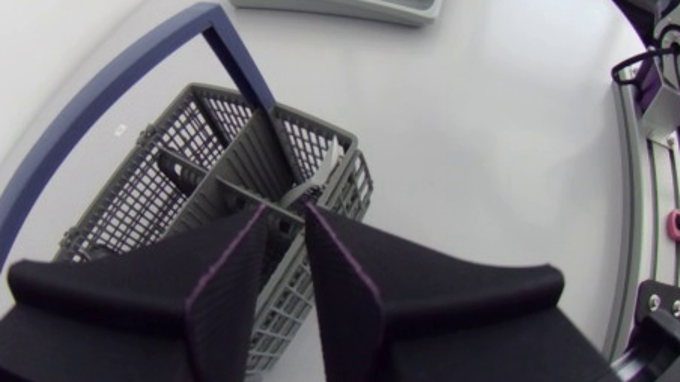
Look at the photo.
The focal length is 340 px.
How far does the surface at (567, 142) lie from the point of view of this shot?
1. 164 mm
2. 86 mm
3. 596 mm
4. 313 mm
4
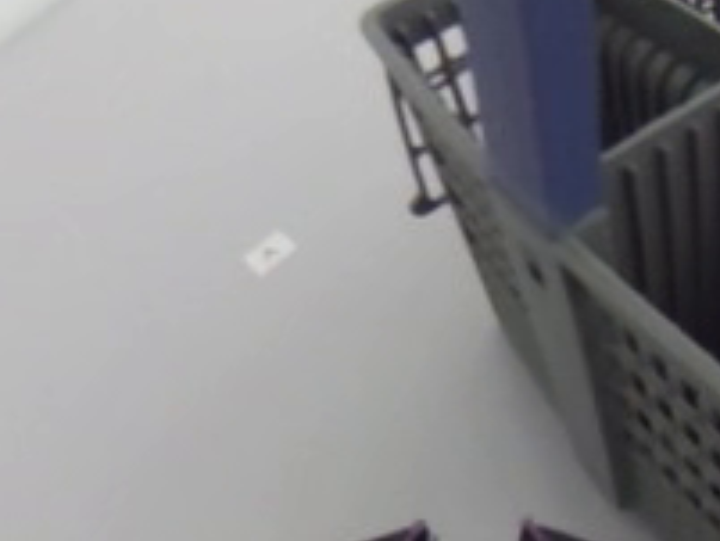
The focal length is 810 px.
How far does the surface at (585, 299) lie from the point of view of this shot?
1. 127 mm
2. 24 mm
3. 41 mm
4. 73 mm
1
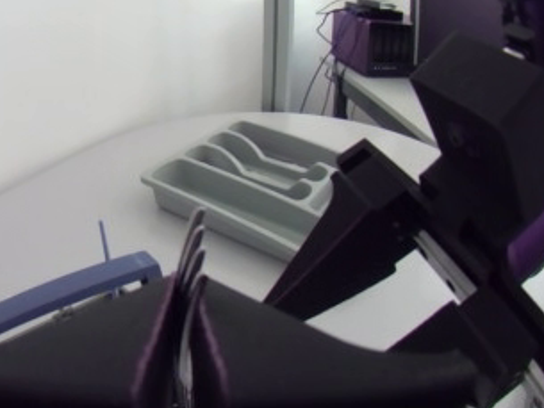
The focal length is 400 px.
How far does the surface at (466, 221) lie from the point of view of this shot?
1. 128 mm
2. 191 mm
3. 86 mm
1
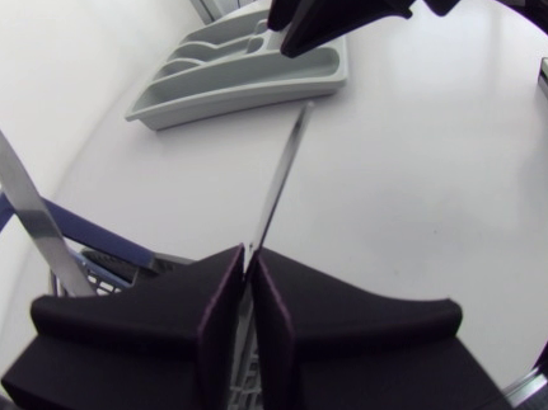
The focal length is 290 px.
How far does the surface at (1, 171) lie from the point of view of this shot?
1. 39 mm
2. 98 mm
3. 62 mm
3
